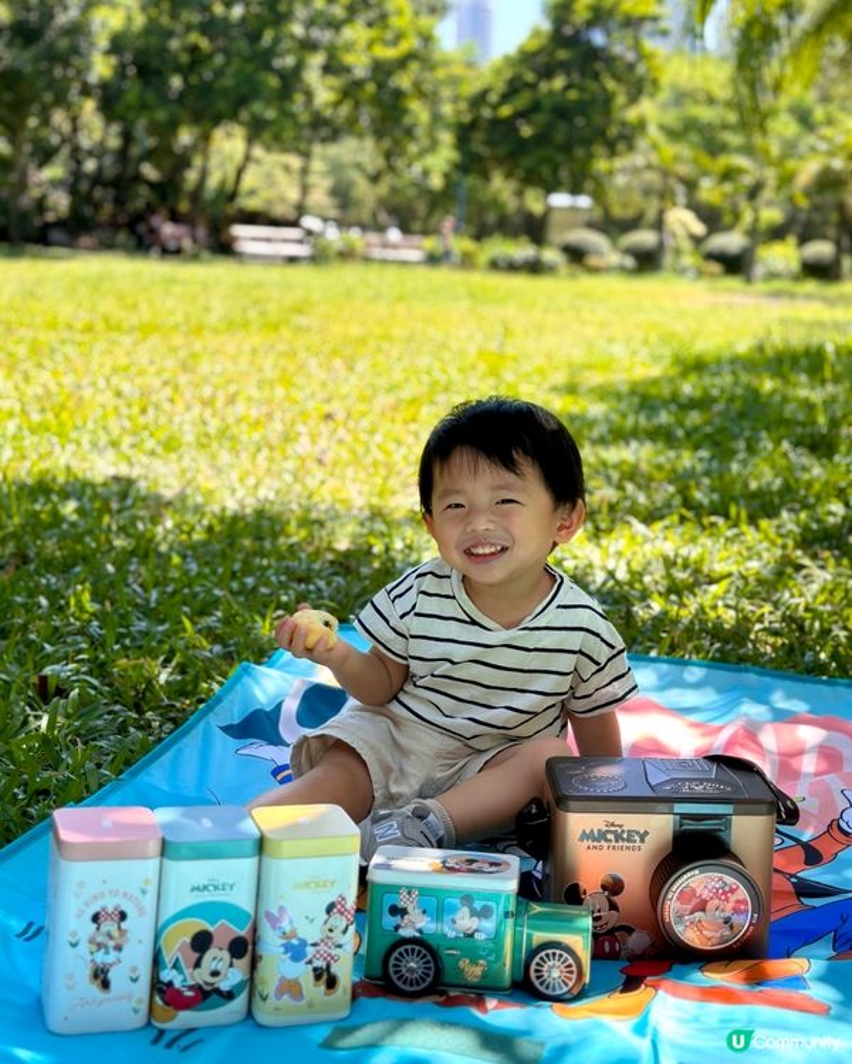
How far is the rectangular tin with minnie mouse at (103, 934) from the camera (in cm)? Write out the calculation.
Opposite edges: (108, 806), (94, 1033)
Real span: about 33.0 cm
Span in pixels = sqrt((108 - 94)^2 + (1033 - 806)^2) = 227 px
Focal length: about 1430 px
Distance from the camera = focal length * real span / span in pixels = 1430 * 33.0 / 227 = 207.9 cm
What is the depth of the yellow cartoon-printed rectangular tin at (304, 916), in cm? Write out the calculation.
Opposite edges: (304, 805), (304, 1025)
Real span: about 32.7 cm
Span in pixels = 1025 - 805 = 220 px
Distance from the camera = focal length * real span / span in pixels = 1430 * 32.7 / 220 = 212.6 cm
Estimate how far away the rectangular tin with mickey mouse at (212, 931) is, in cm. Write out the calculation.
Opposite edges: (208, 806), (202, 1028)
Real span: about 32.6 cm
Span in pixels = sqrt((208 - 202)^2 + (1028 - 806)^2) = 222 px
Distance from the camera = focal length * real span / span in pixels = 1430 * 32.6 / 222 = 210.0 cm
